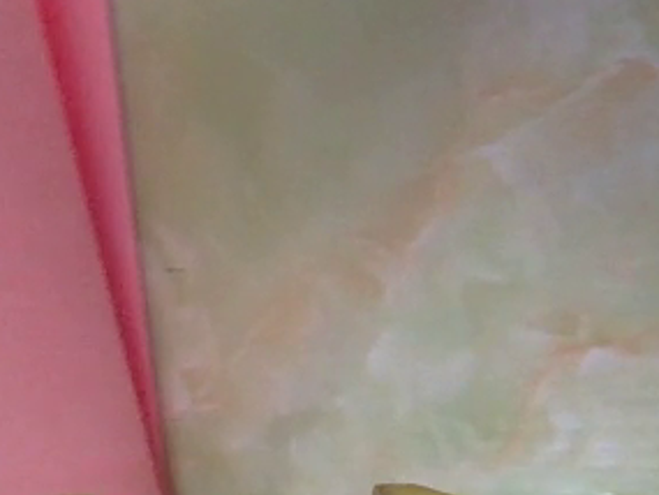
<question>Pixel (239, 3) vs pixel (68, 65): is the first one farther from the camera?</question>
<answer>No.</answer>
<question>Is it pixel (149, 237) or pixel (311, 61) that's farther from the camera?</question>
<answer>Pixel (149, 237).</answer>
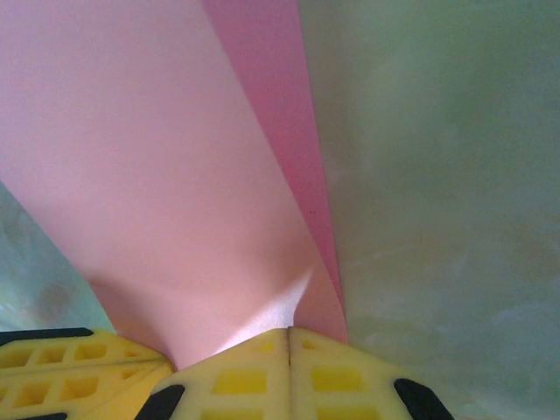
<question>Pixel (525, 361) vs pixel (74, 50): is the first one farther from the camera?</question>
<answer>No.</answer>
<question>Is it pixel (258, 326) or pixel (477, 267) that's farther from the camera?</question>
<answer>Pixel (258, 326).</answer>
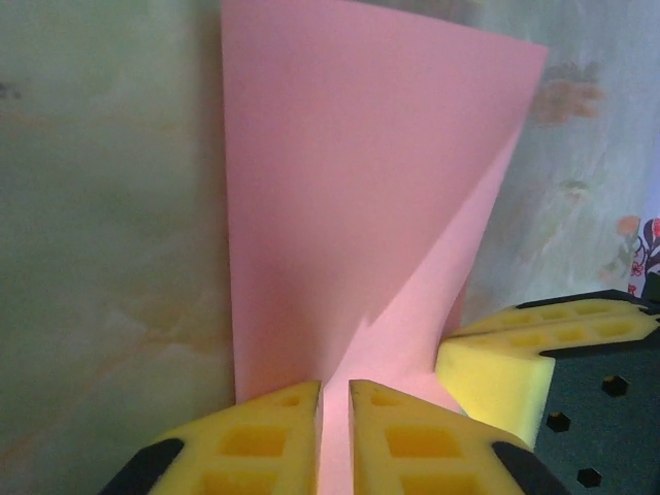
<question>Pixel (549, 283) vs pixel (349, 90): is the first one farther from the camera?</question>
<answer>Yes.</answer>
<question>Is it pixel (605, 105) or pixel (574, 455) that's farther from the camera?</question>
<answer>Pixel (605, 105).</answer>
